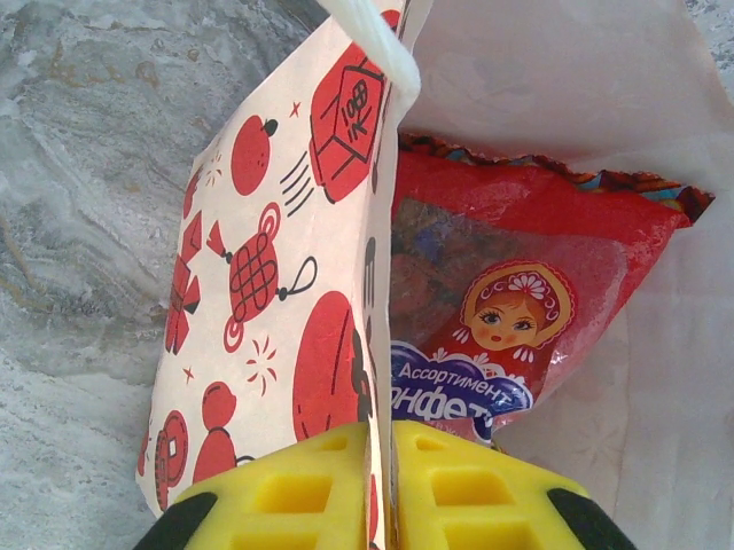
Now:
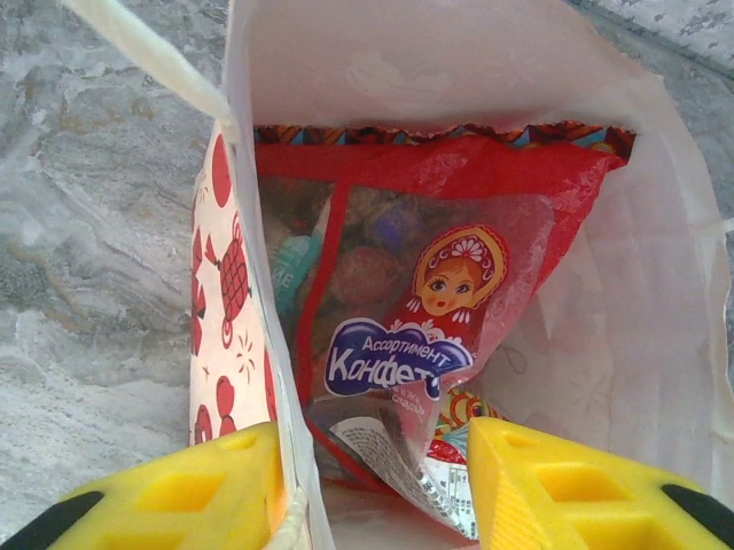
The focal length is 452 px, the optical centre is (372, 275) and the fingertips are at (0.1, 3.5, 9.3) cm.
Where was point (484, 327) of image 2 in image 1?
[549, 369]
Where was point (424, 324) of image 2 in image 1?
[477, 358]
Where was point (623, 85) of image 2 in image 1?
[710, 139]
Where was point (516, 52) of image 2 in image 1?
[619, 85]
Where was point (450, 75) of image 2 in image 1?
[536, 97]
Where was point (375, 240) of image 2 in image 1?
[418, 258]
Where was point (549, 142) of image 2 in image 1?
[618, 190]
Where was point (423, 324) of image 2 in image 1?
[476, 358]
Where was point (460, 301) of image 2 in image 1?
[521, 339]
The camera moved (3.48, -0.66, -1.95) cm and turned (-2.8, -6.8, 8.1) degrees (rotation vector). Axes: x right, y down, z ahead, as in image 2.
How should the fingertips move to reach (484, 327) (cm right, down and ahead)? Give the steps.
In image 1: (549, 369)
Lens distortion: small
Without the rotation = (549, 369) rotated by (2.8, 6.8, -8.1) degrees = (623, 320)
Disparity in x = 623 - 484 = 139 px
Pixels from centre = 623 - 372 = 251 px
Depth = (focal length * move right - pixels from centre * move ahead) / disparity = (452 * 3.48 - 251 * (-1.95)) / 139 = (1572.96 - (-489.45)) / 139 = 2062.41 / 139 = 14.8 cm
Right of the camera = (x - centre x) * depth / focal length = (484 - 372) * 14.8 / 452 = 3.7 cm
Down from the camera = (y - centre y) * depth / focal length = (327 - 275) * 14.8 / 452 = 1.7 cm
Offset = (right, down, depth) - fingertips = (3.7, 1.7, 14.8) - (0.1, 3.5, 9.3) = (3.6, -1.8, 5.5) cm
Would closing now pinch that exact spot? no
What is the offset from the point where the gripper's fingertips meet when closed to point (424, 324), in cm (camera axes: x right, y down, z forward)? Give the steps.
In image 1: (477, 358)
Lens distortion: small
Without the rotation = (477, 358) rotated by (2.8, 6.8, -8.1) degrees = (544, 318)
Disparity in x = 544 - 424 = 120 px
Pixels from centre = 544 - 372 = 172 px
Depth = (focal length * move right - pixels from centre * move ahead) / disparity = (452 * 3.48 - 172 * (-1.95)) / 120 = (1572.96 - (-335.4)) / 120 = 1908.36 / 120 = 15.9 cm
Right of the camera = (x - centre x) * depth / focal length = (424 - 372) * 15.9 / 452 = 1.8 cm
Down from the camera = (y - centre y) * depth / focal length = (324 - 275) * 15.9 / 452 = 1.7 cm
Offset = (right, down, depth) - fingertips = (1.8, 1.7, 15.9) - (0.1, 3.5, 9.3) = (1.7, -1.8, 6.6) cm
Would closing now pinch that exact spot? no
